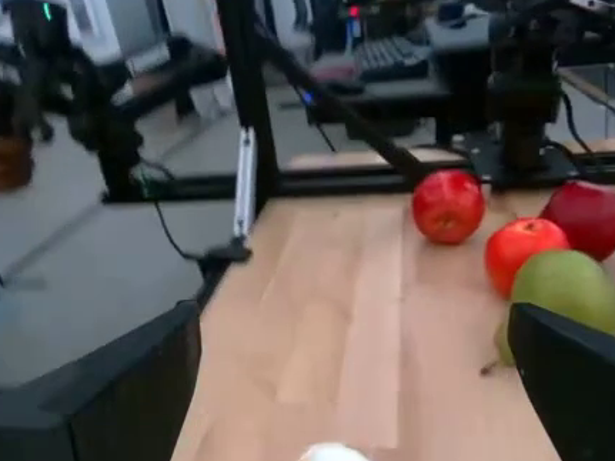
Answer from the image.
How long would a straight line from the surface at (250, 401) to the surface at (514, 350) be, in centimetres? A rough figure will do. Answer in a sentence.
The Euclidean distance from the surface at (250, 401) to the surface at (514, 350) measures 28 centimetres.
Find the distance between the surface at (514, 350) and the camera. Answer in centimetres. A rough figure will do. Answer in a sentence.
Along the camera's viewing axis, the surface at (514, 350) is 11 centimetres out.
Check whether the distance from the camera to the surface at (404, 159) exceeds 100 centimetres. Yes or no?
no
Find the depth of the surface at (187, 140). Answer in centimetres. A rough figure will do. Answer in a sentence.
From the viewpoint of this photo, the surface at (187, 140) is 384 centimetres away.
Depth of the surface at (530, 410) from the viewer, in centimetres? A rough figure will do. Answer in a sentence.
Along the camera's viewing axis, the surface at (530, 410) is 31 centimetres out.
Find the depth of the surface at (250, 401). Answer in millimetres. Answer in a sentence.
The surface at (250, 401) sits 354 millimetres from the camera.
